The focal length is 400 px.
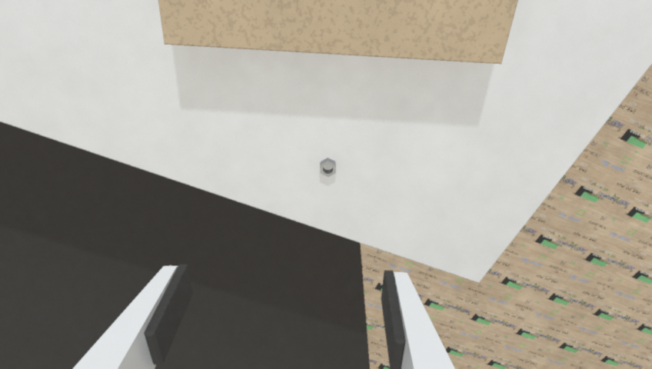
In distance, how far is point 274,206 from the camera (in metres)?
0.356

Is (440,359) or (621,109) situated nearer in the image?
(440,359)

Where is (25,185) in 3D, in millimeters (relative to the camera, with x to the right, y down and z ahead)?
(-471, 2, 633)

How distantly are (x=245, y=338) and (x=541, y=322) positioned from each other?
1379 millimetres

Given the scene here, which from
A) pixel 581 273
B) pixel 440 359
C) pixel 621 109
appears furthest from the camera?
pixel 581 273

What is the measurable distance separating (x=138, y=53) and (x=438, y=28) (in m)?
0.211

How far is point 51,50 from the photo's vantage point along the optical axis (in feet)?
0.964

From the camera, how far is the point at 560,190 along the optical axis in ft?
4.080

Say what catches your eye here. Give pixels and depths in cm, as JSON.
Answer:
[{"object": "nut", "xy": [327, 171], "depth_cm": 33.4}]

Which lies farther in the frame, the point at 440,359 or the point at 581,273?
the point at 581,273

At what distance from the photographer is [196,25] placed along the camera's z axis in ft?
0.826

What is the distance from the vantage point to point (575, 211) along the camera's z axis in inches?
50.37

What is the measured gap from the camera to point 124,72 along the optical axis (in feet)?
0.986

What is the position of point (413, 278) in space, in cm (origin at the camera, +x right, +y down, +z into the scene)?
(31.0, 33.5, 143.6)

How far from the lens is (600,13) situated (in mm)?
272

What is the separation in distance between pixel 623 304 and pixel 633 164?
59.6 centimetres

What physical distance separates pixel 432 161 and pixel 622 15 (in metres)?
0.158

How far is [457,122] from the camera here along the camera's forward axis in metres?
0.313
